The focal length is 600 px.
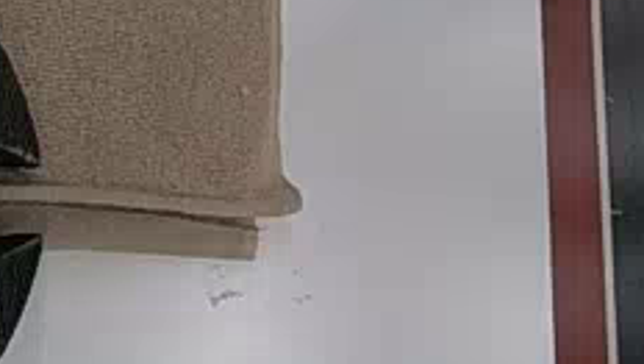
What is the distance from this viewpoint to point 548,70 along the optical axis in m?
2.53

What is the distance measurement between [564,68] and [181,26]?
265.1 centimetres

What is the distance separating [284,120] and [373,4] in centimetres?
10.6

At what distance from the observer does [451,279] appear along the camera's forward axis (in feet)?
1.28

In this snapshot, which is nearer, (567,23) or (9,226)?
(9,226)

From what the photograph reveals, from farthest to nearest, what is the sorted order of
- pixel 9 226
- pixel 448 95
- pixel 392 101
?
pixel 448 95, pixel 392 101, pixel 9 226

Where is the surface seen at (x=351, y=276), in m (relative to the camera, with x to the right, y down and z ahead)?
(0.014, 0.050, 0.322)

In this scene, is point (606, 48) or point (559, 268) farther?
point (606, 48)

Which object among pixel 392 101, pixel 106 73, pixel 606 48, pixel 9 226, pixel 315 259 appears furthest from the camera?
pixel 606 48

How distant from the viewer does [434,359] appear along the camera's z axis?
369 millimetres

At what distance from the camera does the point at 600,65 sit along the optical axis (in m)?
2.95

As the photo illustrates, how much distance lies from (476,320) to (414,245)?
0.268 feet

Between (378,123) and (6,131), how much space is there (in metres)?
0.23

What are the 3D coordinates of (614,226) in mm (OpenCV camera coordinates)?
(1306, 204, 2895)

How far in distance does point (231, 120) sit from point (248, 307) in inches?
3.29

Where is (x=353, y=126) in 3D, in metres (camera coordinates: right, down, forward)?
(0.016, -0.030, 0.334)

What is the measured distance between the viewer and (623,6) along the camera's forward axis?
127.84 inches

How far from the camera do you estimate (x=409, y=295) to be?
357mm

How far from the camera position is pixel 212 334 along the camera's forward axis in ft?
0.83

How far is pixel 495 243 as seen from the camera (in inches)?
17.07

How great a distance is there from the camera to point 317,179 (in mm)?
309

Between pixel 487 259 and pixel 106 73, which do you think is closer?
pixel 106 73

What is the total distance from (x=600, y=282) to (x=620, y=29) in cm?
128.7
